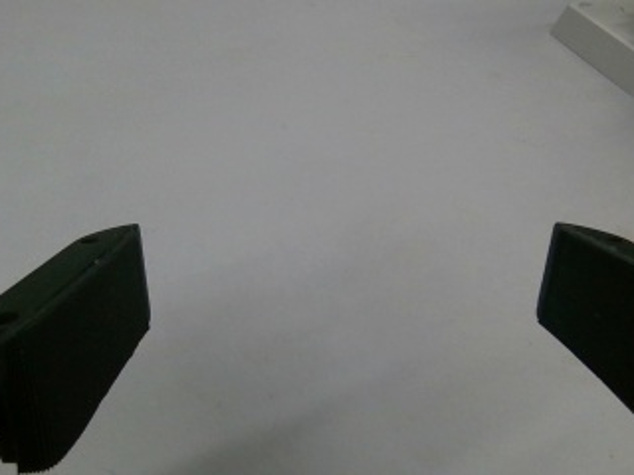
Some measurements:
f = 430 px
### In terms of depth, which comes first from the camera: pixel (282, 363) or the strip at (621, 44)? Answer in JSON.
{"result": "pixel (282, 363)"}

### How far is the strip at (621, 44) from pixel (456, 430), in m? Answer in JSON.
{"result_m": 0.306}

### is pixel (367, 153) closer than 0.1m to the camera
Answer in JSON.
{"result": false}

